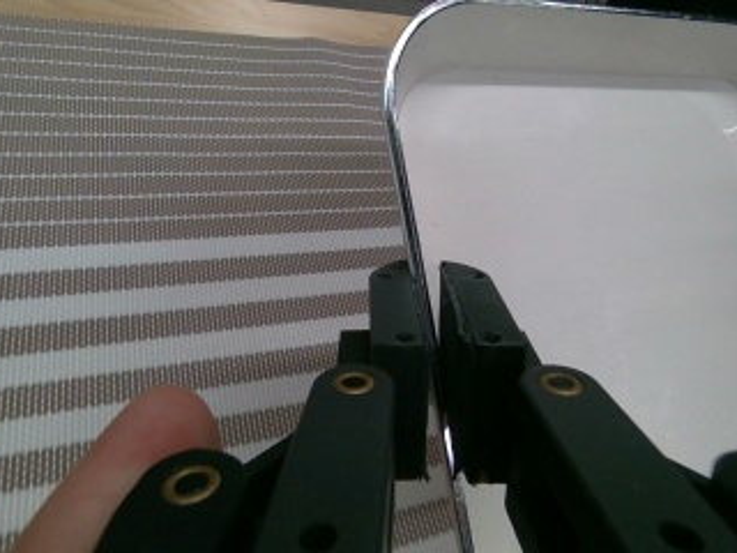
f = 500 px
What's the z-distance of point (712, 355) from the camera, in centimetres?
Approx. 14.8 cm.

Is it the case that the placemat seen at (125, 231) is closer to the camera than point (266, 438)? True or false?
False.

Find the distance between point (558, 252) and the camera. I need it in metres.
Approx. 0.149 m.

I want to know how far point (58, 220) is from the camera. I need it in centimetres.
Approx. 20.7 cm.

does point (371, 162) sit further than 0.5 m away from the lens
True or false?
False.

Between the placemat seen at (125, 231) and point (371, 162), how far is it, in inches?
Approx. 5.1 in.

